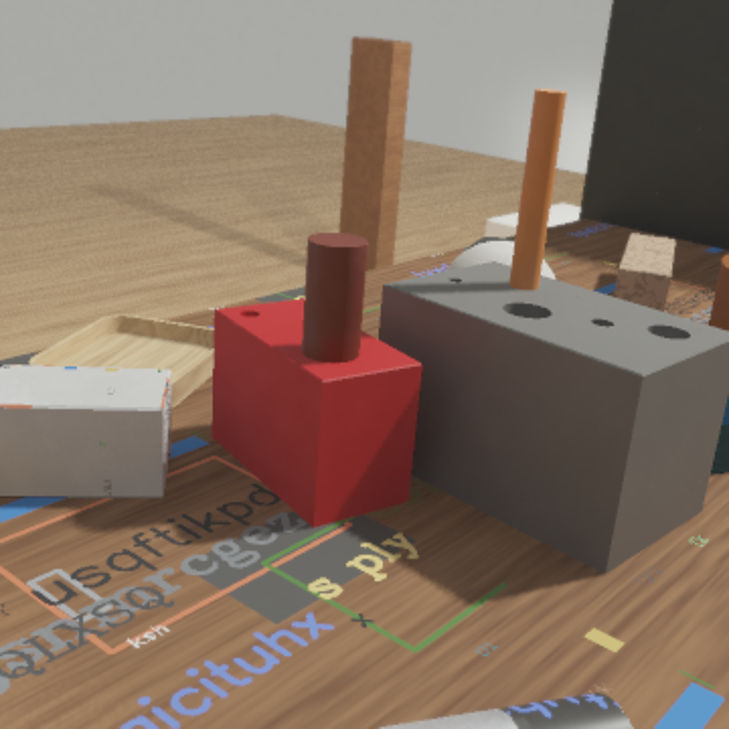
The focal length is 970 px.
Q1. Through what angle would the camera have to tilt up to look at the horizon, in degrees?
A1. 21°

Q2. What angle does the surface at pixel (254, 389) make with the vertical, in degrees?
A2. 0°

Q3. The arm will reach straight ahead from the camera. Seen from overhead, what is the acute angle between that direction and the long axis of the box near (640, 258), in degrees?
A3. 17°

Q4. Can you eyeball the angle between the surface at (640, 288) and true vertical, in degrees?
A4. 0°

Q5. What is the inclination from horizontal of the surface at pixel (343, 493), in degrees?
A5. 90°

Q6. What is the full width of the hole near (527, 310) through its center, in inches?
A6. 0.6 inches

